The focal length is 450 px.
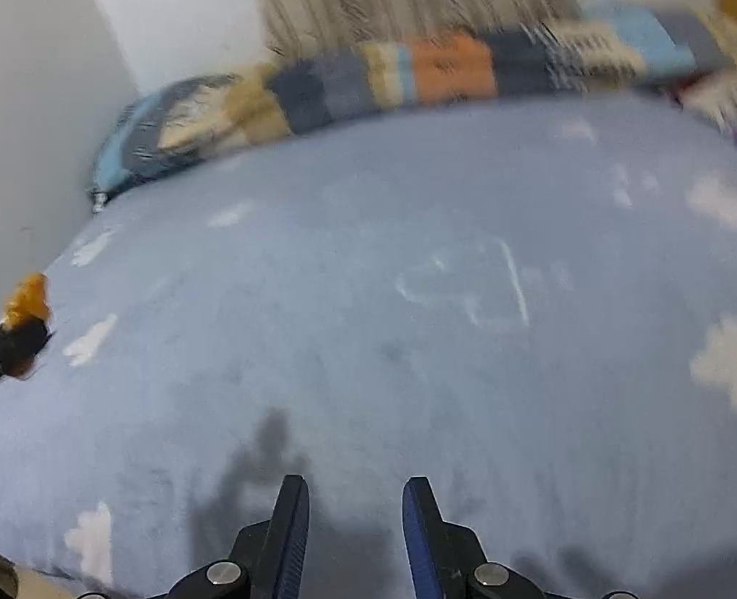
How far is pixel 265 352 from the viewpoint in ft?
1.272

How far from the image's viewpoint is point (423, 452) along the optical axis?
0.892ft

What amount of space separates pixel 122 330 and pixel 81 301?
20.6cm

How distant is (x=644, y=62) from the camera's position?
70.8cm

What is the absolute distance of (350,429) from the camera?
0.300 metres

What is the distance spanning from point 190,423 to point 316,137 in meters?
0.724

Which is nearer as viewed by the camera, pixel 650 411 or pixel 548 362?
pixel 650 411

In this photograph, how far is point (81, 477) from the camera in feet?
1.059

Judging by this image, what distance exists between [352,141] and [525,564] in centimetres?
77.0

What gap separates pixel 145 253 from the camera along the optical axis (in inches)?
26.70

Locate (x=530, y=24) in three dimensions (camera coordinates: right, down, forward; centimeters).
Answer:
(39.5, -69.3, 88.9)

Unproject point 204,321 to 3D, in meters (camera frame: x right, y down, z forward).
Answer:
(-0.176, 0.021, 0.454)

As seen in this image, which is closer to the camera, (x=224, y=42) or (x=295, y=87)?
(x=295, y=87)

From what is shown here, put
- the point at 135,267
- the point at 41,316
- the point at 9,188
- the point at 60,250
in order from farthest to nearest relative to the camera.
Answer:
1. the point at 60,250
2. the point at 9,188
3. the point at 135,267
4. the point at 41,316

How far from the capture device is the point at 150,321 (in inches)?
19.31

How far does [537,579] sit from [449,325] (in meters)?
0.208

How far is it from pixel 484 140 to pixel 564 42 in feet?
1.249

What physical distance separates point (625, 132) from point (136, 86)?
1455mm

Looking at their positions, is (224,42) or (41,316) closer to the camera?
(41,316)

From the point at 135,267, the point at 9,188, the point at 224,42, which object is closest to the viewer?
the point at 135,267

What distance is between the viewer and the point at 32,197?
86.3 cm

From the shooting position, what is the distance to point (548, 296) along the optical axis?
35.5 centimetres

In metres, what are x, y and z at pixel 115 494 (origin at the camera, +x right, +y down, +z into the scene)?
(-0.213, 0.156, 0.301)
